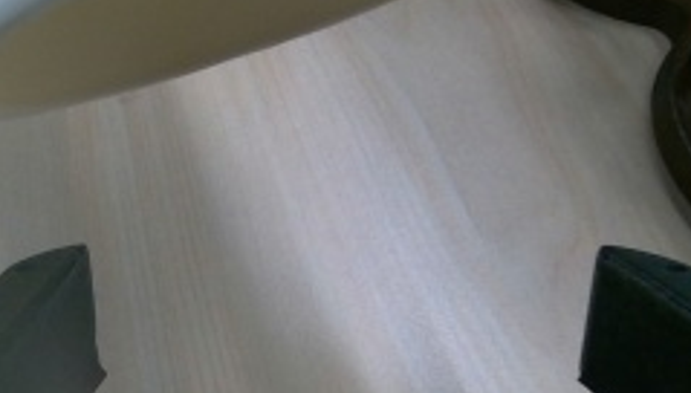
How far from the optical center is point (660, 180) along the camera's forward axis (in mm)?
174

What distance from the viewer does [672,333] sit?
0.230ft

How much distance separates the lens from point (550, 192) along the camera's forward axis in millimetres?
172

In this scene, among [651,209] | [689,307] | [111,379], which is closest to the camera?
[689,307]

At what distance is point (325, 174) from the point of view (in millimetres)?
174

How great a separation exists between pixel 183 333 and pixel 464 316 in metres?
0.067

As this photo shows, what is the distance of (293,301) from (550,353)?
6.1 centimetres

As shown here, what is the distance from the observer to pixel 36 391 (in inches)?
2.62

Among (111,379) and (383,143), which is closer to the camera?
(111,379)

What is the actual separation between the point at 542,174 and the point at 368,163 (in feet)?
0.152

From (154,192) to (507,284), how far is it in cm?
9.6

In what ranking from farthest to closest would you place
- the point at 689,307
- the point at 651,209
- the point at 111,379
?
the point at 651,209 > the point at 111,379 > the point at 689,307

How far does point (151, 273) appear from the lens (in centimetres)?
15.6

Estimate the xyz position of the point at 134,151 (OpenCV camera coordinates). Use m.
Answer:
(-0.061, -0.013, 0.177)

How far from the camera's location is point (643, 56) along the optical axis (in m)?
0.199

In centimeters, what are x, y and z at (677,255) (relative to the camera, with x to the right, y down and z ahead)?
(8.1, 1.5, 16.2)

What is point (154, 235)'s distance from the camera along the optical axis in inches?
6.39

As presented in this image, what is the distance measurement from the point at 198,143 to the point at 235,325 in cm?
5.8

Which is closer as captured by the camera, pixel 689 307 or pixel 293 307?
pixel 689 307

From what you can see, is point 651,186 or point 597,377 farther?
point 651,186

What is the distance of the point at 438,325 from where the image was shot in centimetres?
15.0

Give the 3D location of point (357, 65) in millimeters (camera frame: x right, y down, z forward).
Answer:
(3, -40, 197)

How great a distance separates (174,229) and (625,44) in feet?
0.476
